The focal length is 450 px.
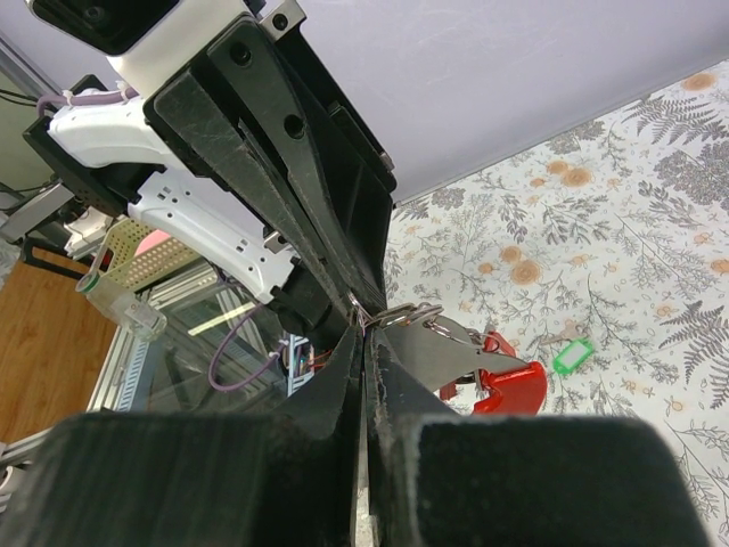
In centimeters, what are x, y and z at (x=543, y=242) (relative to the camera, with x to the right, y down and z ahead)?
(23.9, -5.0, 60.7)

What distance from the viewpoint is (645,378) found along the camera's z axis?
0.45 m

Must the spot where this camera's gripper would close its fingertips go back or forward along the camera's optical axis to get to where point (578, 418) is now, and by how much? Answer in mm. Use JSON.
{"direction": "back", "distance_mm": 115}

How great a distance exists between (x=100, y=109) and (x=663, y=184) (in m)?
0.65

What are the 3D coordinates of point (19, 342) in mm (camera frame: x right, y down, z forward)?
(-1402, 257, 1772)

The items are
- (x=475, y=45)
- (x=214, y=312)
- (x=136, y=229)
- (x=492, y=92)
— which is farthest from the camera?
(x=136, y=229)

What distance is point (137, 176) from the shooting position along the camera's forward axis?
489 mm

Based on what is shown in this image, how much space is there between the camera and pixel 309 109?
0.610ft

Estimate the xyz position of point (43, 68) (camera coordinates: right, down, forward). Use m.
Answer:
(-0.474, -0.306, 0.644)

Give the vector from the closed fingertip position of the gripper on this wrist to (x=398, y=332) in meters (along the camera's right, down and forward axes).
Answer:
(0.011, 0.001, 0.013)

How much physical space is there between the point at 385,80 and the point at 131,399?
70.7 centimetres

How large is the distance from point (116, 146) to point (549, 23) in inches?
24.85

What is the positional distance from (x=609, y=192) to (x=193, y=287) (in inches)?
31.27

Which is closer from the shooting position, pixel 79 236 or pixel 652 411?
pixel 652 411

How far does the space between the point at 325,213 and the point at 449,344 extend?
0.222ft

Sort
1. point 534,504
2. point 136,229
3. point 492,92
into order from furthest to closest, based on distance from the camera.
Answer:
1. point 136,229
2. point 492,92
3. point 534,504

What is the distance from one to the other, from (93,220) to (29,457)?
749 millimetres

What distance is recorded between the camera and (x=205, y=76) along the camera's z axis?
169mm

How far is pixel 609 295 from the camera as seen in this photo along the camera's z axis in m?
0.52

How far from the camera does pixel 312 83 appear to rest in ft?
0.66

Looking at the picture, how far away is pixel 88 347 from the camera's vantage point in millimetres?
1990

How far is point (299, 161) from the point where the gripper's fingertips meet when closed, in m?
0.07

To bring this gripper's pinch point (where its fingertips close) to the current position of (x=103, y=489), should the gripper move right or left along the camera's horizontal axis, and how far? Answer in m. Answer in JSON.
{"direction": "left", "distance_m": 0.018}

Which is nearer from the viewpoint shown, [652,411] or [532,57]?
[652,411]

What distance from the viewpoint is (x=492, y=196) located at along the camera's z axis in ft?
2.32

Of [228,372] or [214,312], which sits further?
[214,312]

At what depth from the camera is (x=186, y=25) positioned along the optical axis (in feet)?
0.54
